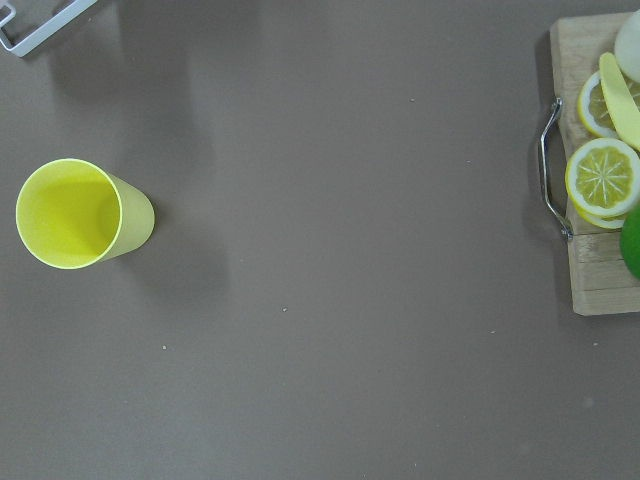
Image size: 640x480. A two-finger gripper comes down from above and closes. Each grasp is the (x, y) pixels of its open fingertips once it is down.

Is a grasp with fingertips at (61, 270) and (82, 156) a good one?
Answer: Yes

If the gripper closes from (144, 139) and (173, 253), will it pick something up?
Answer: No

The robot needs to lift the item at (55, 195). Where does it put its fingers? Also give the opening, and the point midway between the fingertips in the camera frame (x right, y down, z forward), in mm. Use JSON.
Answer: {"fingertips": [[84, 276], [96, 156]], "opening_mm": 90, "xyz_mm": [-171, -19, 346]}

